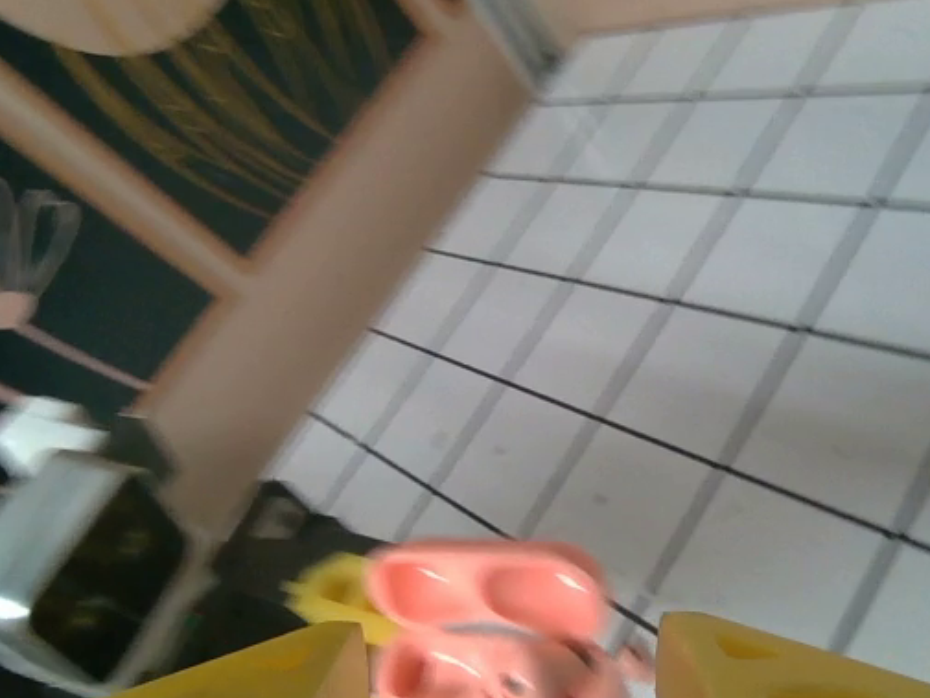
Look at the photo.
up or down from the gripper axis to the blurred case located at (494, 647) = down
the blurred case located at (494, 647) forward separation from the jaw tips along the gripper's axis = 5 cm
